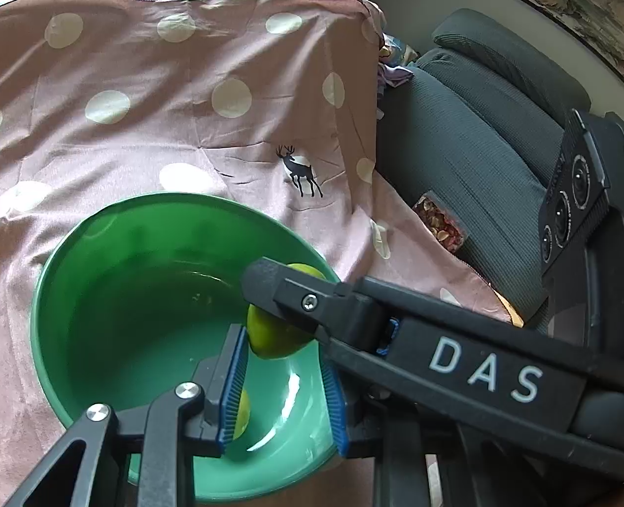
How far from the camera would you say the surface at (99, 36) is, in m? Approximately 0.293 m
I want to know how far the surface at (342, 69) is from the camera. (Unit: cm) Approximately 49.5 cm
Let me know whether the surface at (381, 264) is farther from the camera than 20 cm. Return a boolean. True
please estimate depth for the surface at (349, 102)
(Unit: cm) Approximately 53.0 cm
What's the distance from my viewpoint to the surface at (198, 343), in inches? Approximately 8.5 in
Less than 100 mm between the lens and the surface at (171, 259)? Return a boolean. False
